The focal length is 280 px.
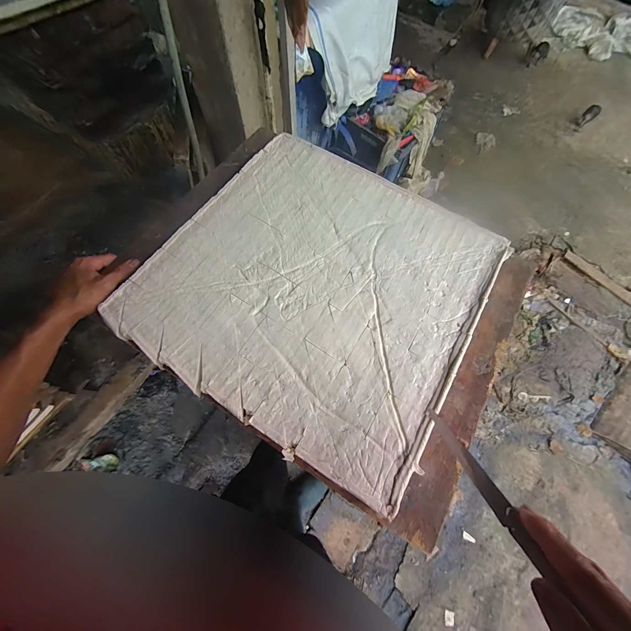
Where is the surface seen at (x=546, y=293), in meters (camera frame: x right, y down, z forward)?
(1.316, -0.127, 1.596)

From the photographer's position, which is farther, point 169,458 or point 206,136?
point 169,458

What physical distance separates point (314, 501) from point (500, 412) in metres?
0.977

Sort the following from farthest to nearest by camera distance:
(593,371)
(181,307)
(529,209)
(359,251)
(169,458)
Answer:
(529,209) → (593,371) → (169,458) → (359,251) → (181,307)

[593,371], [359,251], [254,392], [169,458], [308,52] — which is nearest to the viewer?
[254,392]

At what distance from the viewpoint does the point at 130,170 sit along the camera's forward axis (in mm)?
1677

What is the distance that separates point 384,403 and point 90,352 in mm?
1565

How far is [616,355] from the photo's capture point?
1.490m

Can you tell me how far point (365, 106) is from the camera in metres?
1.592

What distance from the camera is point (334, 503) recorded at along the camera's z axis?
1202mm

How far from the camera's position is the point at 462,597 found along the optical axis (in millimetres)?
1111

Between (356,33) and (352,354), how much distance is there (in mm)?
1535

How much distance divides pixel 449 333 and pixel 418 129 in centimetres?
157.5

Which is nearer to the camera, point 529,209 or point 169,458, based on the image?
point 169,458

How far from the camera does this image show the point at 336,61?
1.197 metres

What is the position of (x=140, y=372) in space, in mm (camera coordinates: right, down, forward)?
(-847, 276, 1355)

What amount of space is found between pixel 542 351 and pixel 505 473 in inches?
25.84

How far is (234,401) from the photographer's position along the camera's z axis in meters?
0.367

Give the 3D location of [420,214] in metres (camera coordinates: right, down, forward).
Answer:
(0.189, -0.183, 0.505)

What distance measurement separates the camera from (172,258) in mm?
439

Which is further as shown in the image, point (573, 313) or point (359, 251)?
point (573, 313)

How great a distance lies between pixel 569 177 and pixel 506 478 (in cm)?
198.0

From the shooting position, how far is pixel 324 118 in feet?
4.339
